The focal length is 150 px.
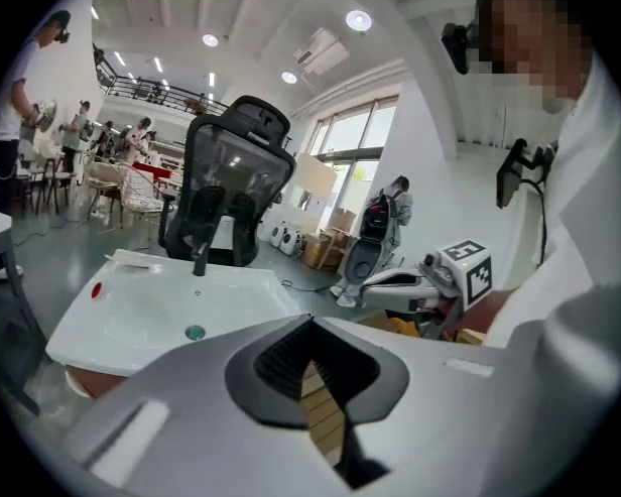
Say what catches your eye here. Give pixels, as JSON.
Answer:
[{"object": "squeegee", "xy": [139, 258]}]

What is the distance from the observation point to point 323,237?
8.300ft

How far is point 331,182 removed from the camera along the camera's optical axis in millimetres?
3312

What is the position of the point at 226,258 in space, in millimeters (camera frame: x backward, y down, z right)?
(-682, 51, -408)

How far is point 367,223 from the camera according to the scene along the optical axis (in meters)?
1.448

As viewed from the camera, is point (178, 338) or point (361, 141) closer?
point (178, 338)

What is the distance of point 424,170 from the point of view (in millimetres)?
1828

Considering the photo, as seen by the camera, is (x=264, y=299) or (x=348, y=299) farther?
(x=348, y=299)

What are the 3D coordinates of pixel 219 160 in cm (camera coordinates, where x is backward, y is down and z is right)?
(-51.3, -35.8, -37.4)

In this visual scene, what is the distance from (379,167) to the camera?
2.497 m

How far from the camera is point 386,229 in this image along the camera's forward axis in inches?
49.67

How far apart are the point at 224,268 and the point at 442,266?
63.7cm

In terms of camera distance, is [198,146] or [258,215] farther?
[258,215]

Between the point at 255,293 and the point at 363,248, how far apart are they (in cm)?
117.0

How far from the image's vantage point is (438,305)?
0.560ft

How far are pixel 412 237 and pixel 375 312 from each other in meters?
1.154

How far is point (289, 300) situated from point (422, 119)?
344.5 cm

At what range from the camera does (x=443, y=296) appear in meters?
0.168
